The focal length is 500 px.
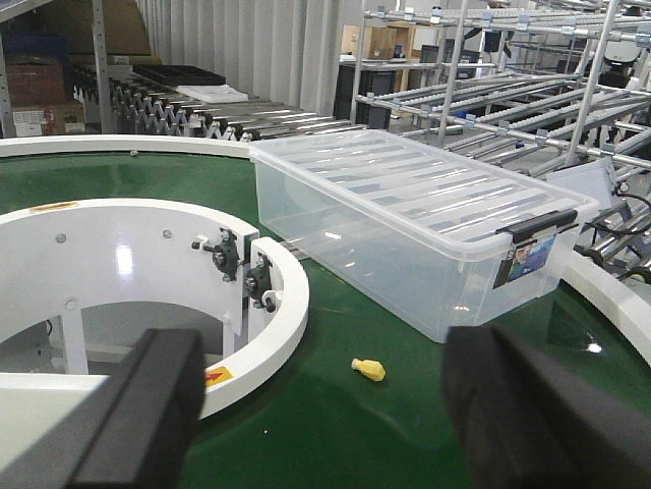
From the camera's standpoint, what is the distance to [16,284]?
865 mm

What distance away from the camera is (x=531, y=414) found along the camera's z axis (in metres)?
0.095

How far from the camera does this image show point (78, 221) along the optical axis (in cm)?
86.5

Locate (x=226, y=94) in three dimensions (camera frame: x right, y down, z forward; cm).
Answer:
(-53.0, -72.0, 270.4)

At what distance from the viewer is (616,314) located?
82.4cm

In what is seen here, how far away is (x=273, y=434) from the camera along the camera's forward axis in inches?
22.24

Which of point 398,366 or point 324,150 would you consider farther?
point 324,150

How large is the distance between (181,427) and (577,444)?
7.4cm

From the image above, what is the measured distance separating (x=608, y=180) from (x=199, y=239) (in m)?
1.161

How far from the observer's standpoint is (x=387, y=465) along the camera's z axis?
54.0cm

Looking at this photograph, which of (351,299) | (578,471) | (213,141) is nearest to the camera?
(578,471)

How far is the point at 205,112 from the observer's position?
7.593 feet

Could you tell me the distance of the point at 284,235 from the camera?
3.440ft

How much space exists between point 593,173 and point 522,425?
1.525m

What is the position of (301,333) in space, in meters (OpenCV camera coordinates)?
(-0.026, 0.116, 0.550)

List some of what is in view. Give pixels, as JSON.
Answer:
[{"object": "clear lidded bin", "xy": [408, 219]}]

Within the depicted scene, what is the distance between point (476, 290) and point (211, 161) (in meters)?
1.000

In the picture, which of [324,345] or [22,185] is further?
[22,185]
